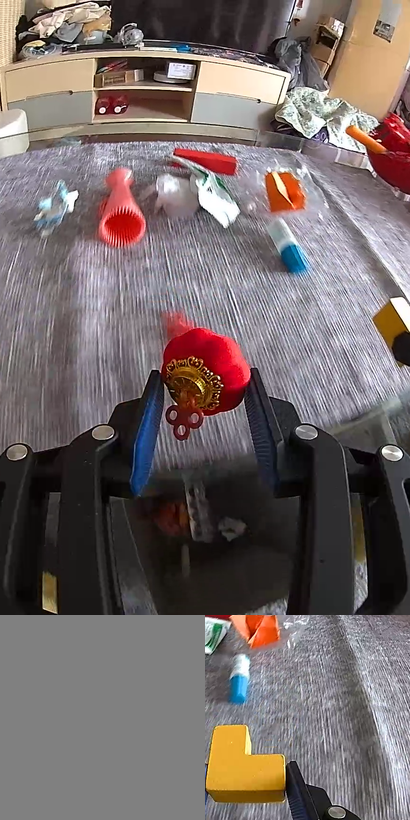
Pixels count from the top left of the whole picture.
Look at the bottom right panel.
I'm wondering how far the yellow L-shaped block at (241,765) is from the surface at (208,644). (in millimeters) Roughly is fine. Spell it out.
One hundred ninety-six millimetres
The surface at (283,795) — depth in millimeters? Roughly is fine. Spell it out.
One hundred eight millimetres
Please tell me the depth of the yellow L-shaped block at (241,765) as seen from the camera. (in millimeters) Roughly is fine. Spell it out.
One hundred nine millimetres
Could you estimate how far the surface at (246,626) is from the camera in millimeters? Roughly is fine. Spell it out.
Two hundred thirty-three millimetres
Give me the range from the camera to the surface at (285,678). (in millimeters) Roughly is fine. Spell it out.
Two hundred thirty-seven millimetres
